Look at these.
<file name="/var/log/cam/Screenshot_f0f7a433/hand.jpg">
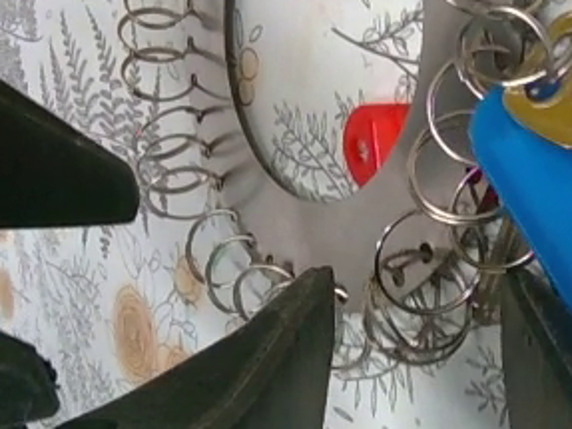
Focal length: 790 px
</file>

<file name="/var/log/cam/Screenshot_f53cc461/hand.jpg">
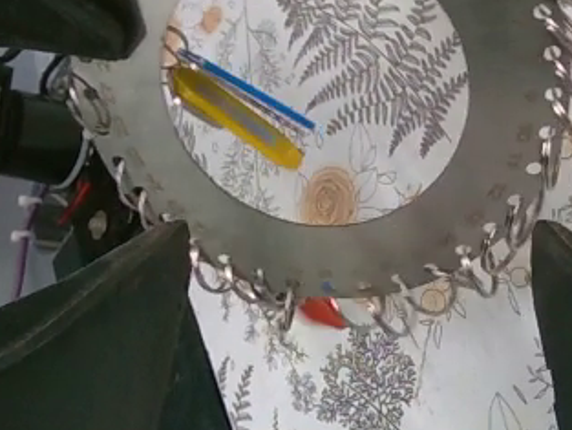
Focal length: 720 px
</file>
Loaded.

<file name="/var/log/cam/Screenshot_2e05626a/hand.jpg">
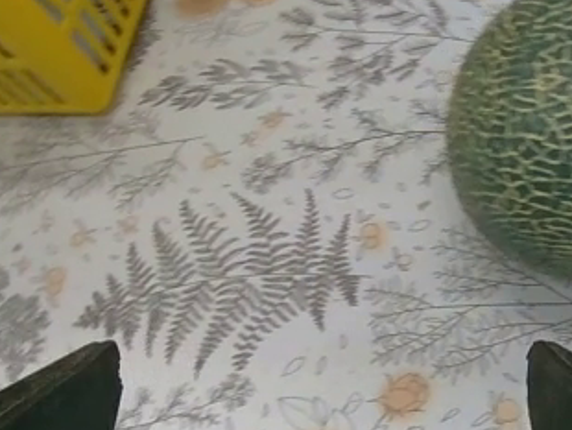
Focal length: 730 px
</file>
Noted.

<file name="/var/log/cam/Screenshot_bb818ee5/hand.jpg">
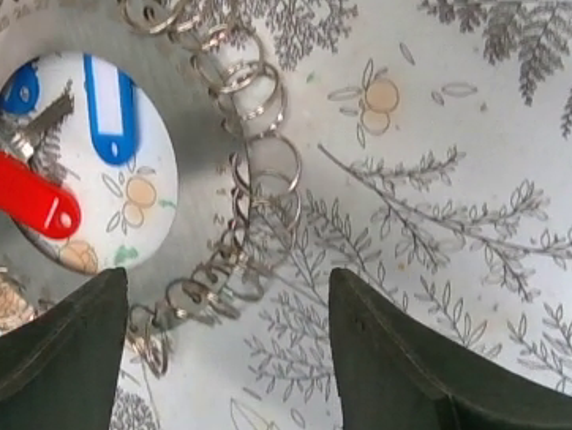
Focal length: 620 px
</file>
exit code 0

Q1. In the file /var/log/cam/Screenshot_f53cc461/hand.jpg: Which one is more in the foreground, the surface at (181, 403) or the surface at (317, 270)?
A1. The surface at (317, 270)

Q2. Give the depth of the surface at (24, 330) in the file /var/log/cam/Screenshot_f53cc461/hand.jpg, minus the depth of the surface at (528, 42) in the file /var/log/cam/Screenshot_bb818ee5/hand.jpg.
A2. -0.079 m

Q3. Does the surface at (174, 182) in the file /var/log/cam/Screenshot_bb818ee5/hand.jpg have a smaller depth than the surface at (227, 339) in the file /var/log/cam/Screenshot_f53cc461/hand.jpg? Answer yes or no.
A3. Yes

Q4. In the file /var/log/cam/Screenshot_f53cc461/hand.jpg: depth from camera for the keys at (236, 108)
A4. 0.211 m

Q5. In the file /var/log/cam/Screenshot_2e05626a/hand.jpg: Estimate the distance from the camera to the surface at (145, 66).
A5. 0.463 m

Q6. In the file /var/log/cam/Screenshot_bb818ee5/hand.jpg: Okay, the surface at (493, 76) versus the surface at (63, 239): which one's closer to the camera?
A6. The surface at (493, 76)

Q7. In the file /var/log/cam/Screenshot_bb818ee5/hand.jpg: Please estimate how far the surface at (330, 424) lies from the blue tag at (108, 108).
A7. 0.139 m

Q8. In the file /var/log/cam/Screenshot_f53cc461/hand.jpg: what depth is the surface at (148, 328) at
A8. 0.127 m

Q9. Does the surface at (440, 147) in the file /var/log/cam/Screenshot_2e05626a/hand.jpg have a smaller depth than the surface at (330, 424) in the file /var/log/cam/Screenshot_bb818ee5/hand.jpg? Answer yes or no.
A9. No

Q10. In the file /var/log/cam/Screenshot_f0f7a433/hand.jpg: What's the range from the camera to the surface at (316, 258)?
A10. 0.202 m

